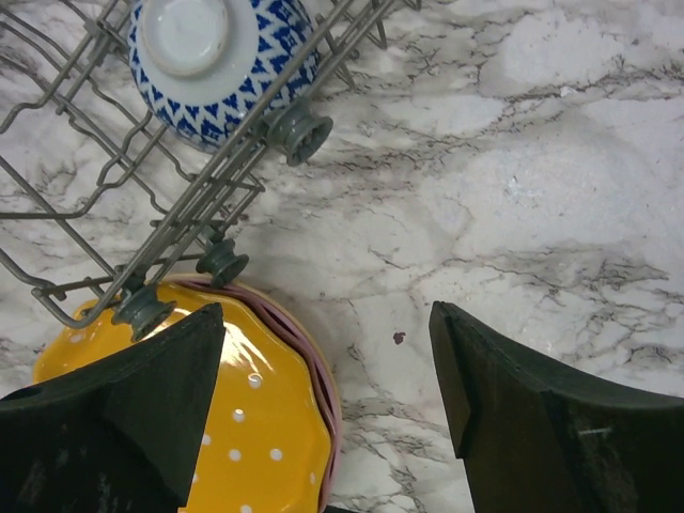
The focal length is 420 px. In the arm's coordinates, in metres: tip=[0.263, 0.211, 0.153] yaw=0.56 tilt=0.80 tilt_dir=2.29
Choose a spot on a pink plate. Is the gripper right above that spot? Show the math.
Pink plate: pixel (307, 335)
Spot straight below the gripper: (372, 270)
Offset right in the picture ≈ -0.038 m
Offset up in the picture ≈ -0.036 m
Picture right, in the arm's axes = (cos(yaw), sin(yaw)) = (cos(0.56), sin(0.56)) = (0.847, 0.531)
Picture up, in the arm's axes = (-sin(yaw), cos(yaw)) = (-0.531, 0.847)
Move = offset right × picture right + offset up × picture up = -0.038 × (0.847, 0.531) + (-0.036) × (-0.531, 0.847) = (-0.013, -0.051) m
New position = tip + move = (0.263, 0.211) + (-0.013, -0.051) = (0.250, 0.160) m
Length of the move = √((-0.013)² + (-0.051)²) = 0.053 m
Lined up (within 0.02 m)? 0.053 ≥ 0.02, so no
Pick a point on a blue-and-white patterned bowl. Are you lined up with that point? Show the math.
Blue-and-white patterned bowl: pixel (219, 59)
Spot straight below the gripper: (372, 270)
Offset right in the picture ≈ -0.065 m
Offset up in the picture ≈ 0.114 m
Picture right, in the arm's axes = (cos(yaw), sin(yaw)) = (cos(0.56), sin(0.56)) = (0.847, 0.531)
Picture up, in the arm's axes = (-sin(yaw), cos(yaw)) = (-0.531, 0.847)
Move = offset right × picture right + offset up × picture up = -0.065 × (0.847, 0.531) + 0.114 × (-0.531, 0.847) = (-0.116, 0.062) m
New position = tip + move = (0.263, 0.211) + (-0.116, 0.062) = (0.147, 0.273) m
Length of the move = √((-0.116)² + 0.062²) = 0.132 m
Lined up (within 0.02 m)? 0.132 ≥ 0.02, so no
